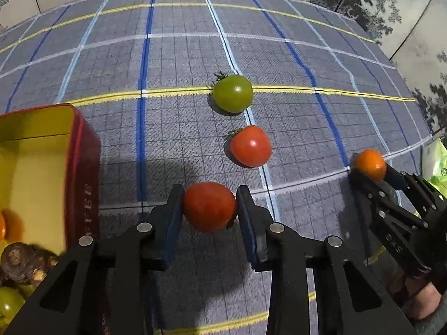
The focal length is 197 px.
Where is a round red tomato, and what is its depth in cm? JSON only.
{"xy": [209, 206], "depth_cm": 9.8}
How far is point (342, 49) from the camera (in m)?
0.302
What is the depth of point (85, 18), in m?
0.254
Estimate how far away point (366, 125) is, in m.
0.213
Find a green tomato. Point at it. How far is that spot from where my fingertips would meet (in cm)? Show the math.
Where the fingertips would meet: at (208, 189), depth ≈ 13.1 cm
Green tomato: at (234, 93), depth ≈ 16.5 cm
Forward = object depth - fingertip depth = 16.5 - 13.1 = 3.4 cm
Right of the fingertips ≈ 2.2 cm
Down from the fingertips ≈ -7.4 cm
Total distance = √(forward² + right² + down²) = √(3.4² + 2.2² + (-7.4)²) = 8.4 cm
